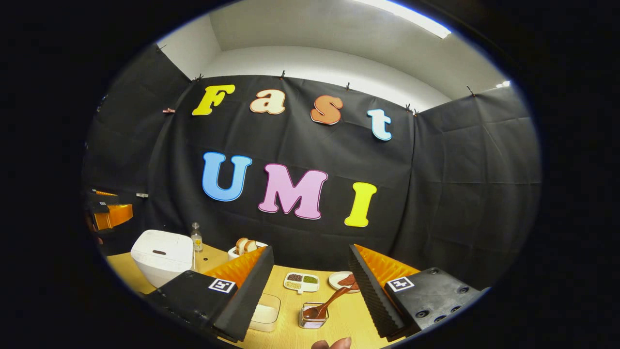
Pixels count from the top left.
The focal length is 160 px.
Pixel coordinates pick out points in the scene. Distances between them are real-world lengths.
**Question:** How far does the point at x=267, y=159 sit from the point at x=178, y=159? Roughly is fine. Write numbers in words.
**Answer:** fifty-nine centimetres

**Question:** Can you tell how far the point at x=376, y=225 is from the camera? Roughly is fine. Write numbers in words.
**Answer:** eighty-nine centimetres

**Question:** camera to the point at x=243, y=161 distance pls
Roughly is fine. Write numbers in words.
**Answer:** eighty-five centimetres

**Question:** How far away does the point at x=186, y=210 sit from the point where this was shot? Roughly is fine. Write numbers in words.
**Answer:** seventy-one centimetres

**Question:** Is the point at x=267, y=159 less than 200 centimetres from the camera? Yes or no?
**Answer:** yes

